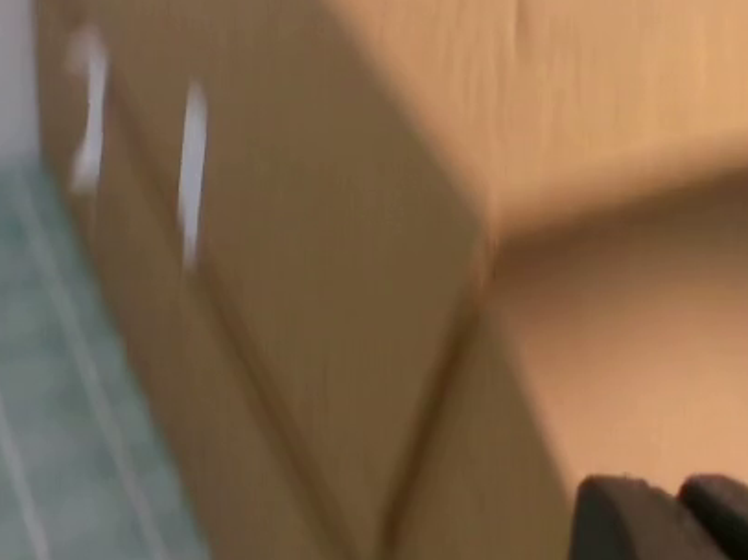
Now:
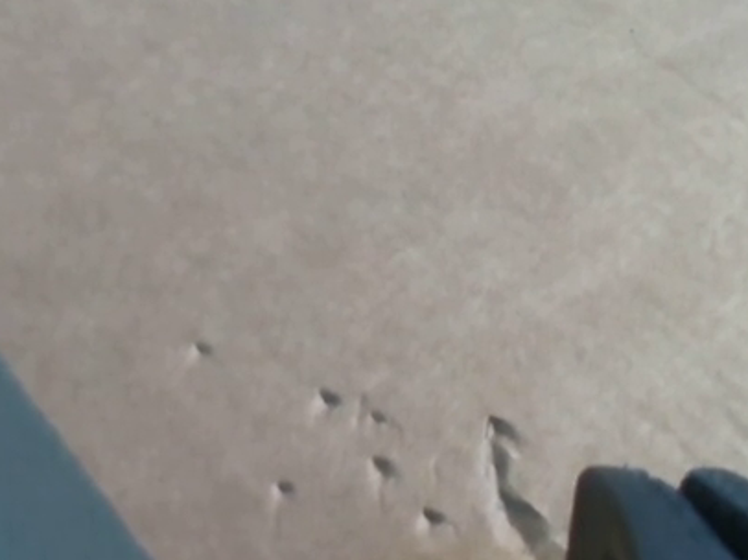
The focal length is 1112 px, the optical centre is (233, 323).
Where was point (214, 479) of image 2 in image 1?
[397, 43]
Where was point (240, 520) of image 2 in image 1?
[407, 58]
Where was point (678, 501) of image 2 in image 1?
on the gripper
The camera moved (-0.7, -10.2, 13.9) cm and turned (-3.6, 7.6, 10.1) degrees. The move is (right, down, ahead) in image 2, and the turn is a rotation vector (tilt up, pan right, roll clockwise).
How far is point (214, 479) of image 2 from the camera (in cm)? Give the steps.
Match in image 1: (397, 43)
Lens distortion: small
Corrected for the turn = (397, 43) rotated by (3.6, -7.6, -10.1) degrees = (192, -42)
Shift in y = -42 - 479 = -521 px
Pixels from centre = -42 - 323 = -365 px
Depth = (focal length * move down - pixels from centre * move ahead) / shift = (1112 * (-10.2) - (-365) * 13.9) / (-521) = (-11342.4 - (-5073.5)) / (-521) = -6268.9 / (-521) = 12.0 cm
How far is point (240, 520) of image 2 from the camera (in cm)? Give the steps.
Match in image 1: (407, 58)
Lens distortion: small
Corrected for the turn = (407, 58) rotated by (3.6, -7.6, -10.1) degrees = (205, -28)
Shift in y = -28 - 520 = -548 px
Pixels from centre = -28 - 323 = -351 px
Depth = (focal length * move down - pixels from centre * move ahead) / shift = (1112 * (-10.2) - (-351) * 13.9) / (-548) = (-11342.4 - (-4878.9)) / (-548) = -6463.5 / (-548) = 11.8 cm
